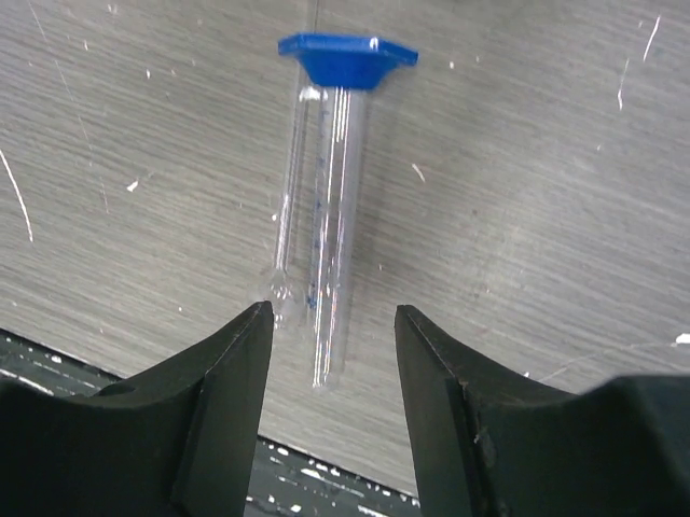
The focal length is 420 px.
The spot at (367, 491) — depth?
256 mm.

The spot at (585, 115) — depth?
194 mm.

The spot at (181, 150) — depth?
219 mm.

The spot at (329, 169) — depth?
213 mm.

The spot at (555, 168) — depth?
201 mm.

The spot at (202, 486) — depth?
75 mm.

